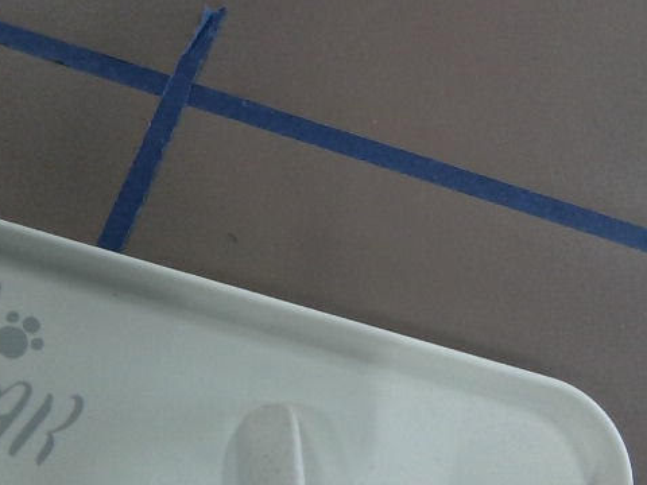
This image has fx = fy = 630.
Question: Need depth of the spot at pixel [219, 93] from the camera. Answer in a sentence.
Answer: The camera is 24.9cm from the spot at pixel [219, 93].

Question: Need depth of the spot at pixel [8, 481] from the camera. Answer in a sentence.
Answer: The camera is 20.4cm from the spot at pixel [8, 481].

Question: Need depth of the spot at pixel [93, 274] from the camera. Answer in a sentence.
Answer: The camera is 22.1cm from the spot at pixel [93, 274].

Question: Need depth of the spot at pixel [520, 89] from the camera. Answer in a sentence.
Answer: The camera is 26.0cm from the spot at pixel [520, 89].

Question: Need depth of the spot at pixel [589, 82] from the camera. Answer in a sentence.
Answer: The camera is 26.3cm from the spot at pixel [589, 82].

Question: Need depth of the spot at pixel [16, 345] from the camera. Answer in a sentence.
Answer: The camera is 21.5cm from the spot at pixel [16, 345].

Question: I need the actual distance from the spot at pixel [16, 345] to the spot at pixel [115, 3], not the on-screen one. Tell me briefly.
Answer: About 13.9cm.

